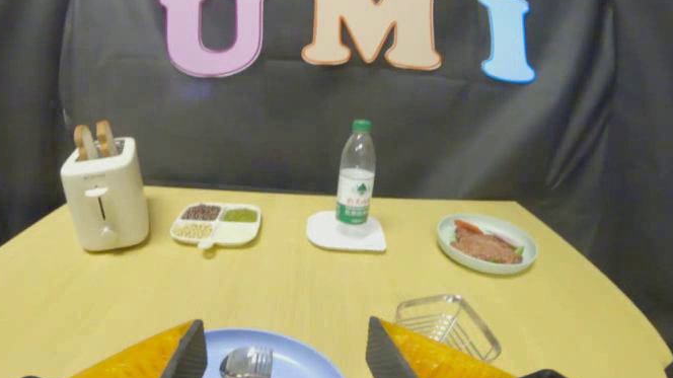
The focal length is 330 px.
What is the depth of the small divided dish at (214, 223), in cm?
60.0
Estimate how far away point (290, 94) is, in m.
0.783
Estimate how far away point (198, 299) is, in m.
0.410
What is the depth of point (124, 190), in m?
0.476
